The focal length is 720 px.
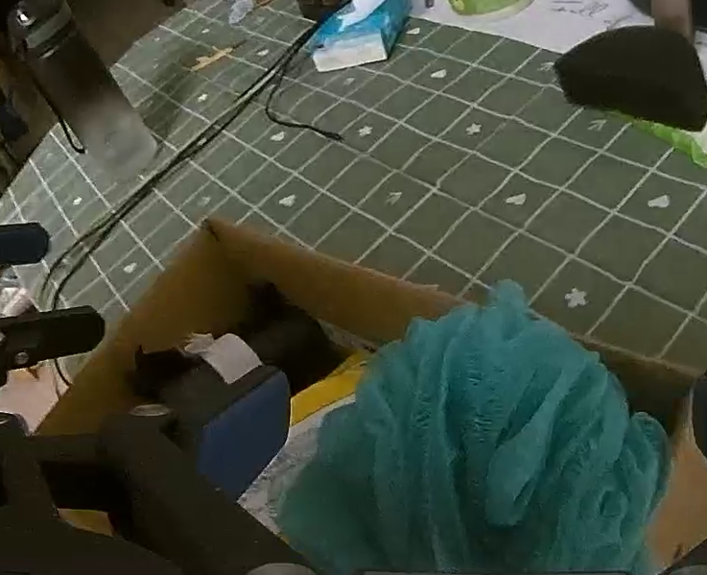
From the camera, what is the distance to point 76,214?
77.1 centimetres

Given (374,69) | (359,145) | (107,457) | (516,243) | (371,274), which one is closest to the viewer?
(107,457)

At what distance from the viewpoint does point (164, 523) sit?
0.077 meters

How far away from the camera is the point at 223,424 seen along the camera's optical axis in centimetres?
12.6

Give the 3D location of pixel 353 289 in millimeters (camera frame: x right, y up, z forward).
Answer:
(0, -1, 300)

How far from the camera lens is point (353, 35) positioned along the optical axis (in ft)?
2.316

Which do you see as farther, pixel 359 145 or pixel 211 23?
pixel 211 23

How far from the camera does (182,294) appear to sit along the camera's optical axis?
1.159 feet

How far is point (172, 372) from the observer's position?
1.076ft

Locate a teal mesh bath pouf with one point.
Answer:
(495,450)

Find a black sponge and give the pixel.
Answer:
(634, 76)

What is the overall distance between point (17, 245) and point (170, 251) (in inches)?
13.77

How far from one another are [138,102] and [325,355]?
2.184 feet

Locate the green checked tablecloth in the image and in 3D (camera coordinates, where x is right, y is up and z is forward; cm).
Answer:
[505, 201], at (10.9, 6.2, 51.1)

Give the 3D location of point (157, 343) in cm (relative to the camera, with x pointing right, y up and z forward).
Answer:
(-9.7, -2.9, 34.8)

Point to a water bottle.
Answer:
(82, 85)

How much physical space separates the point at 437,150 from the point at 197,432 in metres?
0.487

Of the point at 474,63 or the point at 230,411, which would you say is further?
the point at 474,63

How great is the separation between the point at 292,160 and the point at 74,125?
26.2cm

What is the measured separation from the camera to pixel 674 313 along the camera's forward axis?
1.287 ft

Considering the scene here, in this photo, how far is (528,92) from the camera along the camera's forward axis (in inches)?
22.92
